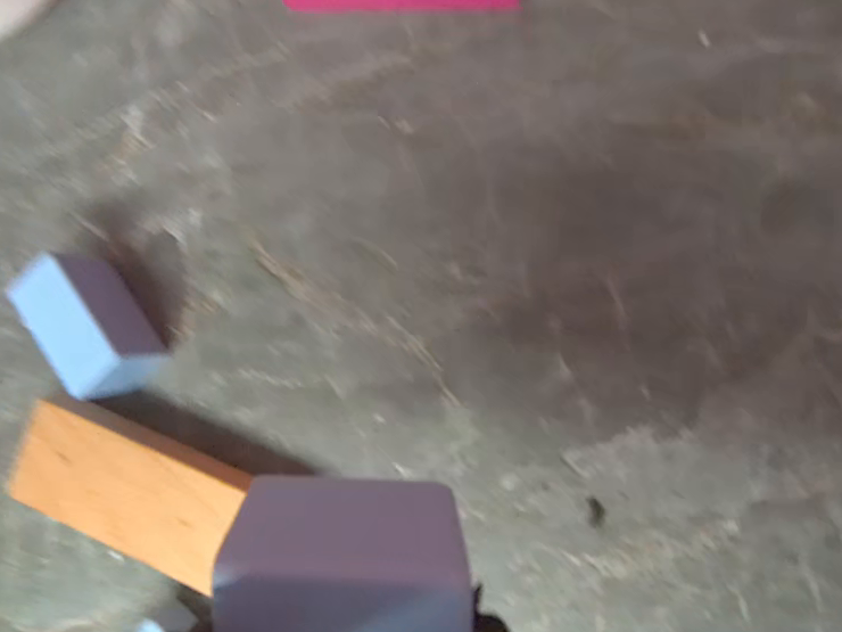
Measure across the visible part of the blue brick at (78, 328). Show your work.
Real size: about 2.5 cm
Edges: (42, 351), (132, 295)
Size in pixels = sqrt((132 - 42)^2 + (351 - 295)^2) = 106 px
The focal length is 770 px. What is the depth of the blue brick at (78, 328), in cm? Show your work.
Distance = focal length * real size / size in pixels = 770 * 2.5 / 106 = 18.2 cm
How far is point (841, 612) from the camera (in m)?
0.164
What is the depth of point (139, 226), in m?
0.209
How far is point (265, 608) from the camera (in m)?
0.086
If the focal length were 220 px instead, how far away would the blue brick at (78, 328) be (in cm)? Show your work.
Distance = focal length * real size / size in pixels = 220 * 2.5 / 106 = 5.2 cm
